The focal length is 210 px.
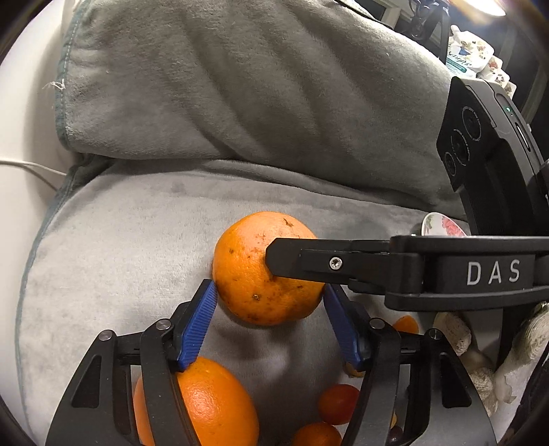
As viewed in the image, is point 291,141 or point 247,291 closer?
point 247,291

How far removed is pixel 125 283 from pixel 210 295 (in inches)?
2.85

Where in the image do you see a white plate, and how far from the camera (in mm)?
[443, 225], 225 mm

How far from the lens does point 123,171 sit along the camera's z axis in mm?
171

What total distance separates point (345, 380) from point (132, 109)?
10.78 inches

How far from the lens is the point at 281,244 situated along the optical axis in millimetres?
98

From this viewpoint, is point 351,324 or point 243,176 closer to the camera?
point 351,324

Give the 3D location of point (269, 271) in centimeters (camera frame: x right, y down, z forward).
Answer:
(-0.1, 2.2, 10.6)

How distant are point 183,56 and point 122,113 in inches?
2.70

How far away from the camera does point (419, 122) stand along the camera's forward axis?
0.488 ft

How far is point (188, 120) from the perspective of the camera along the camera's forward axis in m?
0.16

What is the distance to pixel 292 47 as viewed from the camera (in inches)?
4.36

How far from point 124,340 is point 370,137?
0.23 metres

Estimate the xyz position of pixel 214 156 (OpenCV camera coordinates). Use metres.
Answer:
(-0.055, -0.070, 0.195)

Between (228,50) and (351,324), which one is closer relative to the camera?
(351,324)

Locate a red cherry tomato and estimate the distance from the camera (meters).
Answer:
[338,403], 0.089 meters

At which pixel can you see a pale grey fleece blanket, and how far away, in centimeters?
(137, 240), 14.2 centimeters

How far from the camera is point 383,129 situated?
0.532 ft

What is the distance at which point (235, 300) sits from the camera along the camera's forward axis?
109 millimetres

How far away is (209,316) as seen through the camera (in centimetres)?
9.9
